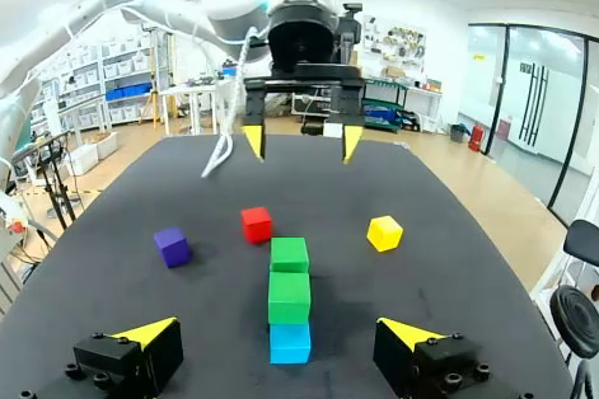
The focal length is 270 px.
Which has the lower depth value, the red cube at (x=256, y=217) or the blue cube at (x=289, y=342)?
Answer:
blue cube
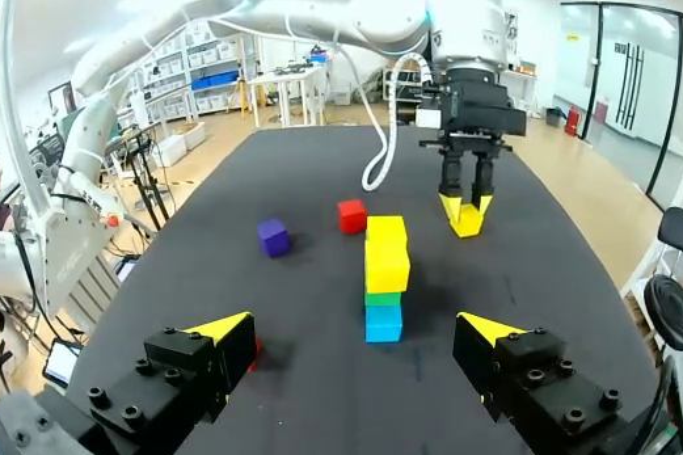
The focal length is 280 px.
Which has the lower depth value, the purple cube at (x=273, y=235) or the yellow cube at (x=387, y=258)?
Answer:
yellow cube
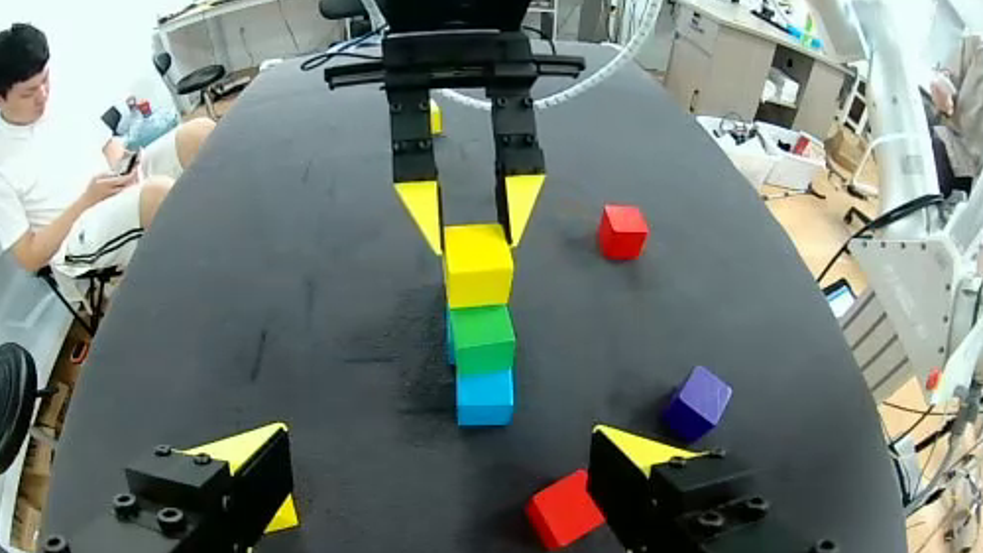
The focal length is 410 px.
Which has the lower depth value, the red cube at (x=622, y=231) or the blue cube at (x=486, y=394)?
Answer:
blue cube
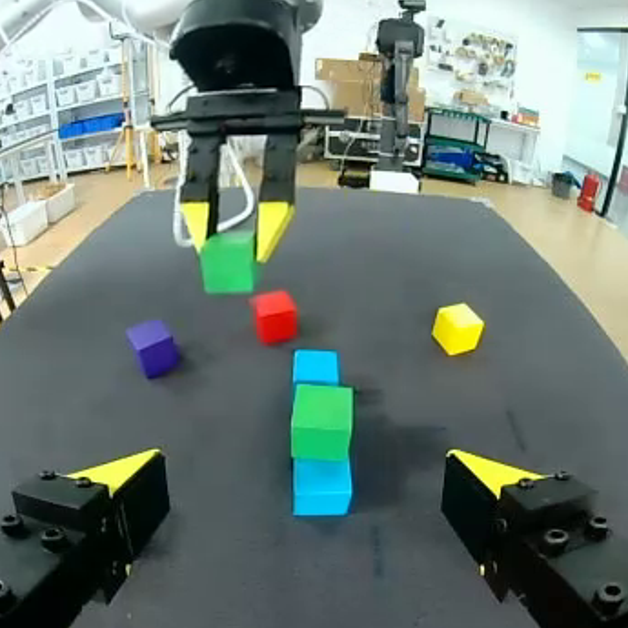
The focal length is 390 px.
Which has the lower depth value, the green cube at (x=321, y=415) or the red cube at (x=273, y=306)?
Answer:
green cube
